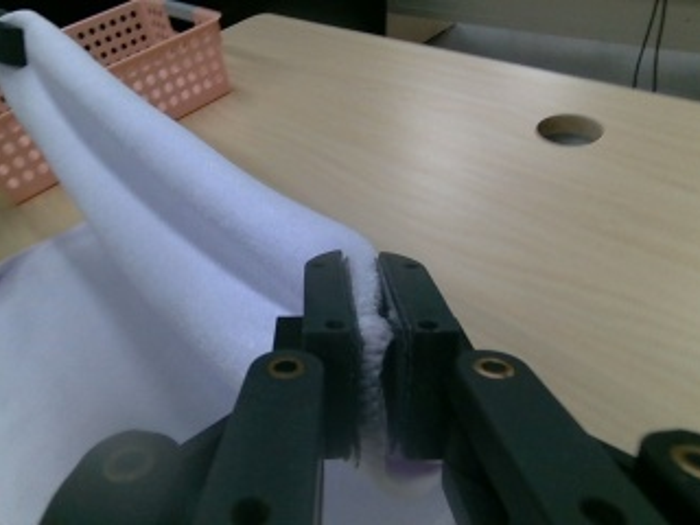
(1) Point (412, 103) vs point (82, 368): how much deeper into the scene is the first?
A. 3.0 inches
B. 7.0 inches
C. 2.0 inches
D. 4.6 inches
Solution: B.
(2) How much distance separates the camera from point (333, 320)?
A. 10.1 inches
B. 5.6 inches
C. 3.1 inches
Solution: C.
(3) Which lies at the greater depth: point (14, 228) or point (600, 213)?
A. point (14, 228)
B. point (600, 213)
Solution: A.
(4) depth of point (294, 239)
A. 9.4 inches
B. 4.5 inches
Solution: B.
